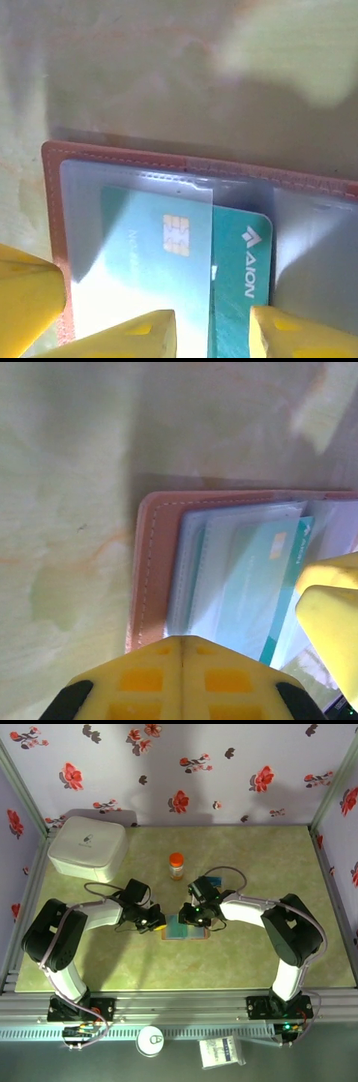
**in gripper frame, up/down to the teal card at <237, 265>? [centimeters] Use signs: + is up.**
1

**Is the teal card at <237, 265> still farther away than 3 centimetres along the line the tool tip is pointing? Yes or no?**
No.

